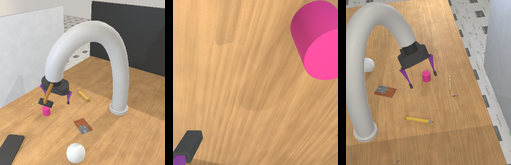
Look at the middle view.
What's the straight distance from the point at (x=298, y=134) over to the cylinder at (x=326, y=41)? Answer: about 155 mm
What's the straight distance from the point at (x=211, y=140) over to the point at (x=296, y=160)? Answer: about 130 mm
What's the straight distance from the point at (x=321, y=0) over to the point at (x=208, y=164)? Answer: about 232 mm
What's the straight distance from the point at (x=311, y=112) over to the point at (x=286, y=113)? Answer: about 27 mm
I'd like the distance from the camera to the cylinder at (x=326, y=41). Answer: about 102 mm
